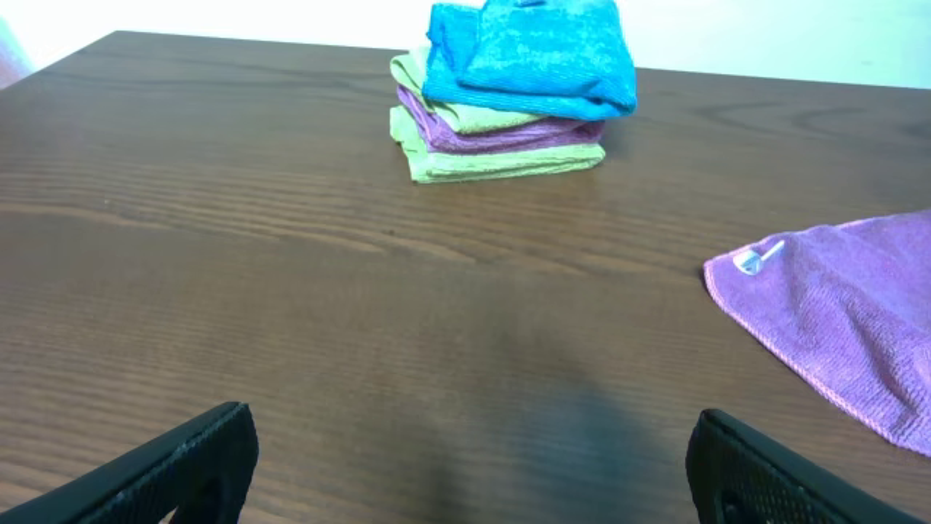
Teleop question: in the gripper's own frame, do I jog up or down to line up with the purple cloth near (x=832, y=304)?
Down

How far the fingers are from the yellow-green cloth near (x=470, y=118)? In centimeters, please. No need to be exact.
About 27 cm

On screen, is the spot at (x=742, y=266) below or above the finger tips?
Above

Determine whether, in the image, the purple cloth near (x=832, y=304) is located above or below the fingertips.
Above

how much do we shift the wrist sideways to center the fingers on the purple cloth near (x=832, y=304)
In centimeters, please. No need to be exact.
Right: 22 cm

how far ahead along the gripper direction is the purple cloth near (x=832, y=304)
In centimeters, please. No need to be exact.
About 17 cm

